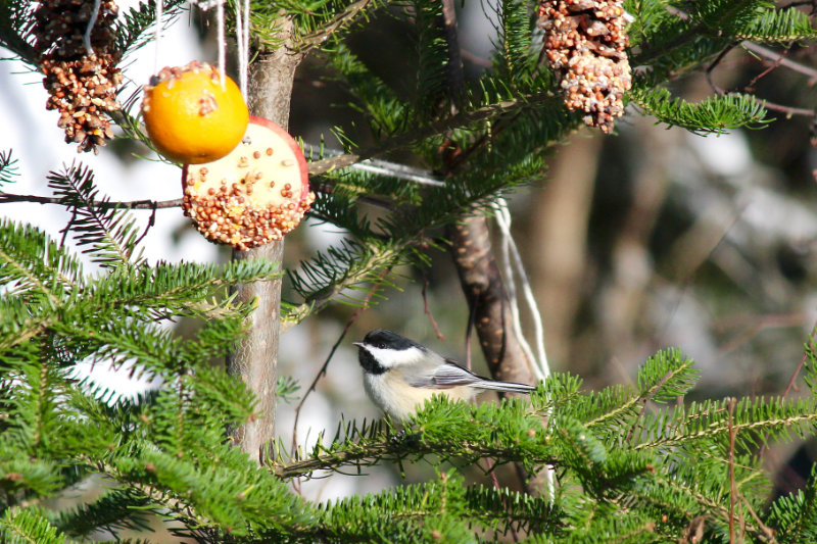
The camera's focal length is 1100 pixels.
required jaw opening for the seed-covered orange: 70 mm
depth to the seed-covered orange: 708 mm
